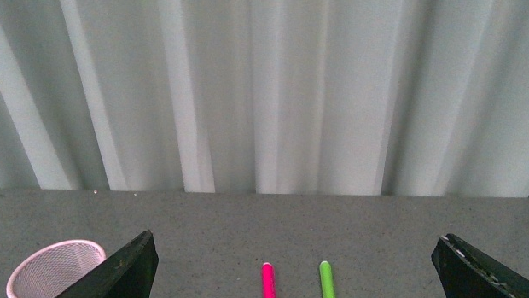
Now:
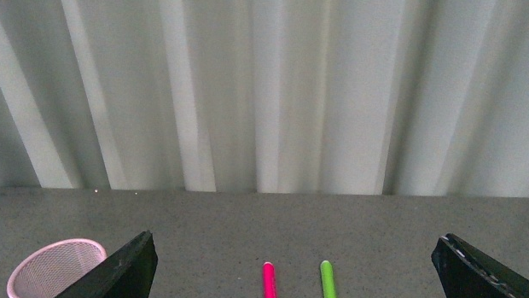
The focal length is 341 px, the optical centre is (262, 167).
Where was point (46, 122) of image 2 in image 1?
[45, 123]
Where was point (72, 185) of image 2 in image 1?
[72, 186]
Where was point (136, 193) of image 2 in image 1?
[135, 194]
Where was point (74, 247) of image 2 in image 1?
[73, 248]
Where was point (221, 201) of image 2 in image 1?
[220, 201]
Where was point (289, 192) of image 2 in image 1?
[288, 193]
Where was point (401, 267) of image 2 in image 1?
[400, 267]
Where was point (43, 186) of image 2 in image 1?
[42, 187]
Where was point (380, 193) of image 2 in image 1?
[378, 193]
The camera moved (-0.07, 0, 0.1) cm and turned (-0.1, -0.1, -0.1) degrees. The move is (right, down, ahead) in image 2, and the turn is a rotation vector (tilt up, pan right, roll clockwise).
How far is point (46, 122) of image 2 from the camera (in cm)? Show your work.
Match in image 1: (45, 123)
Lens distortion: small
Without the rotation = (45, 123) rotated by (0.1, 0.1, 0.1) degrees = (46, 122)
Disparity in x = 46 - 46 = 0 px, too small to triangulate
Depth ~ 59.5 cm
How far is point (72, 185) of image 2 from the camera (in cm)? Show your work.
Match in image 1: (72, 186)
Lens distortion: small
Without the rotation = (72, 186) rotated by (0.1, 0.1, 0.1) degrees = (73, 185)
Disparity in x = 73 - 72 = 1 px, too small to triangulate
Depth ~ 67.3 cm
